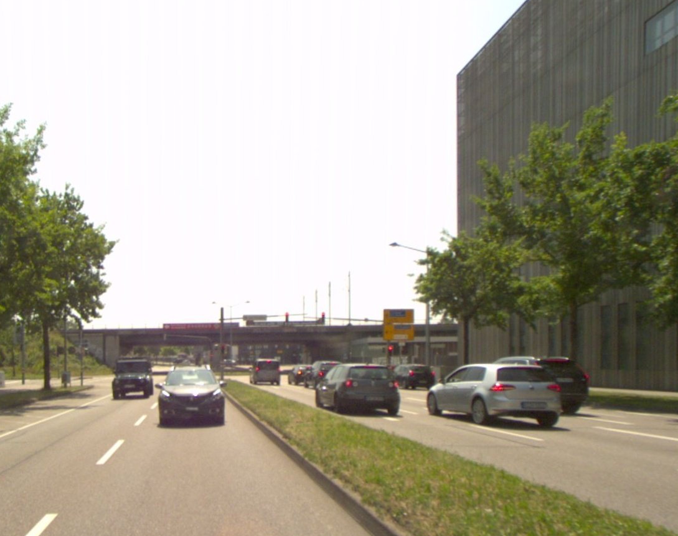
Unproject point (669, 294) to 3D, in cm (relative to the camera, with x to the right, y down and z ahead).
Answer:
(1017, 116, 2216)

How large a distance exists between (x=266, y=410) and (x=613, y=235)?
13.0m

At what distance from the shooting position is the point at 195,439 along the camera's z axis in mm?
11538

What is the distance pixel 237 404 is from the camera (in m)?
19.4

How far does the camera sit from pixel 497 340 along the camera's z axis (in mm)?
48800

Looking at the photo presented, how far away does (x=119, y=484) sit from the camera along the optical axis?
705 centimetres

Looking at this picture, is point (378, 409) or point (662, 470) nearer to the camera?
point (662, 470)

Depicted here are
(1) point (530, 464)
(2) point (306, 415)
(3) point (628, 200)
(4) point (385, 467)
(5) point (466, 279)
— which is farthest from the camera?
(5) point (466, 279)

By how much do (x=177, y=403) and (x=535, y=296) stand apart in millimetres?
22847

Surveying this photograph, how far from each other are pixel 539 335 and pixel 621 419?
83.2 feet

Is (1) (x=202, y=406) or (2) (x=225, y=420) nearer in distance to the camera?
(1) (x=202, y=406)

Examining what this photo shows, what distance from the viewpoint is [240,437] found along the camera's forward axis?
11818 mm

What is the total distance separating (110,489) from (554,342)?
3953 cm

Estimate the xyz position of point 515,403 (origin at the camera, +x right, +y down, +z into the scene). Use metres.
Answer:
(3.63, 3.05, 13.52)

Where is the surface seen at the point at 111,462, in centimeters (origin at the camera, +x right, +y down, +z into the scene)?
(-393, 331, 886)

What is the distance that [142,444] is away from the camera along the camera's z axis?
10893mm

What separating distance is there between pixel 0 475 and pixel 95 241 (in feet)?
60.5

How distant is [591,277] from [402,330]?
2475 centimetres

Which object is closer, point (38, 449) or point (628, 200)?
point (38, 449)

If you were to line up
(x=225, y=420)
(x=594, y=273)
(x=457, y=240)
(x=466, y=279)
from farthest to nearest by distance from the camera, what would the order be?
(x=466, y=279), (x=457, y=240), (x=594, y=273), (x=225, y=420)

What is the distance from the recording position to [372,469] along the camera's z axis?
283 inches

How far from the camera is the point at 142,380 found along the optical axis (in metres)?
25.0

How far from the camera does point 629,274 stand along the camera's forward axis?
2484cm
